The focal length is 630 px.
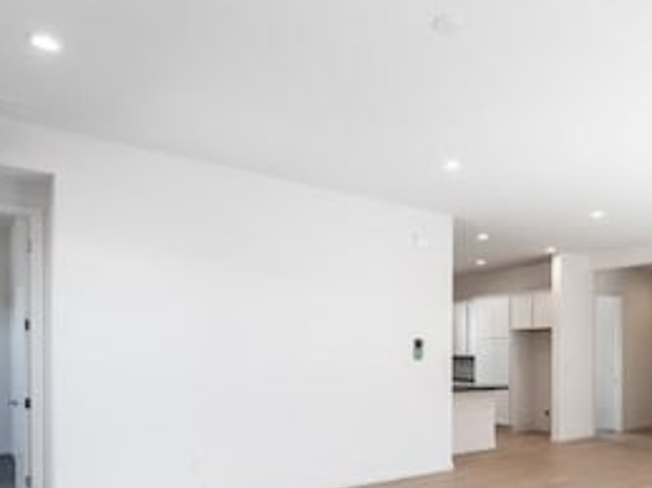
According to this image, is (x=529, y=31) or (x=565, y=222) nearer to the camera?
(x=529, y=31)

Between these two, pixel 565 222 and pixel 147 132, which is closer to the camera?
pixel 147 132

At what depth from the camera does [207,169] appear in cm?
537

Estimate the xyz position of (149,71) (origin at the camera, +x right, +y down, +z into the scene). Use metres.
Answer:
(-0.89, -0.87, 3.81)

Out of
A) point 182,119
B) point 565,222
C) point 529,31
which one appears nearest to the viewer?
point 529,31

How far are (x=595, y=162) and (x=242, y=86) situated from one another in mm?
2777

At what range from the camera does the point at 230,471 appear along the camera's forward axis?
5017 millimetres

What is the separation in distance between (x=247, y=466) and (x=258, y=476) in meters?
0.13

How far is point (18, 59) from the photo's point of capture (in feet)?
12.4

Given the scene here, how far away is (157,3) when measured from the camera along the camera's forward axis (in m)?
3.13

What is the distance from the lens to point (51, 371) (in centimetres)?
451

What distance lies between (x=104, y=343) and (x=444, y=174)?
2.98 meters

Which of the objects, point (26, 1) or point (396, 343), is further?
point (396, 343)

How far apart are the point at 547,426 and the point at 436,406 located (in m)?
3.97

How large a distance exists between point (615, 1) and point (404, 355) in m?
4.14

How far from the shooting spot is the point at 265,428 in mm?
5255

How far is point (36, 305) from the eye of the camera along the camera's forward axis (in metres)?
4.93

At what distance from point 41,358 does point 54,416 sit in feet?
1.73

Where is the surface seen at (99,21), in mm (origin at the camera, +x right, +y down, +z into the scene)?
(-982, -963, 3324)

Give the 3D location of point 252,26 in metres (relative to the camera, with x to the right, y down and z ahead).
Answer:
(-0.29, -0.96, 3.25)

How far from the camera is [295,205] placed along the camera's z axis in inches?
228

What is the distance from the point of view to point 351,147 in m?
4.87

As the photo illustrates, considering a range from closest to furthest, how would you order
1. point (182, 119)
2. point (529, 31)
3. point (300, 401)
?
point (529, 31) < point (182, 119) < point (300, 401)
